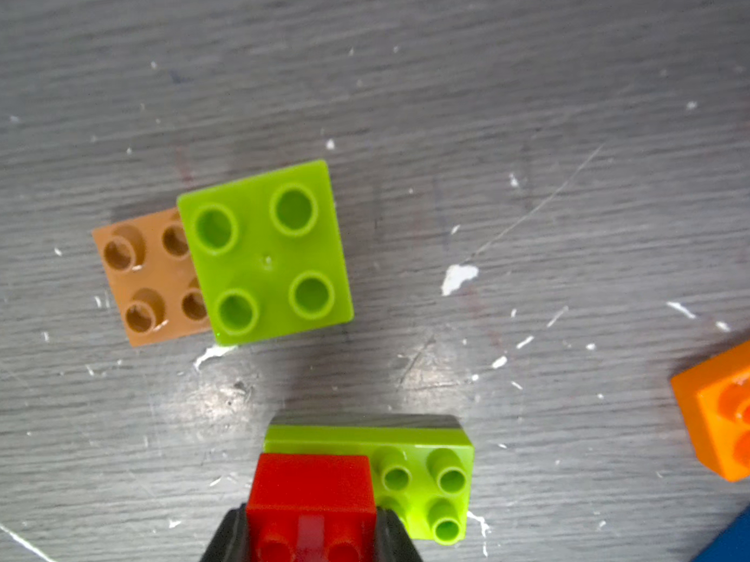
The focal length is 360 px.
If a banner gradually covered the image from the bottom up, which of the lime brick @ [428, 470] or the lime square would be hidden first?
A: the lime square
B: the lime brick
B: the lime brick
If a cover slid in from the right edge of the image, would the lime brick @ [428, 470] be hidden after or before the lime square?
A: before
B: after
A: before
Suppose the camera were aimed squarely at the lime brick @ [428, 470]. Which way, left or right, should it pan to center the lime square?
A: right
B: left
B: left
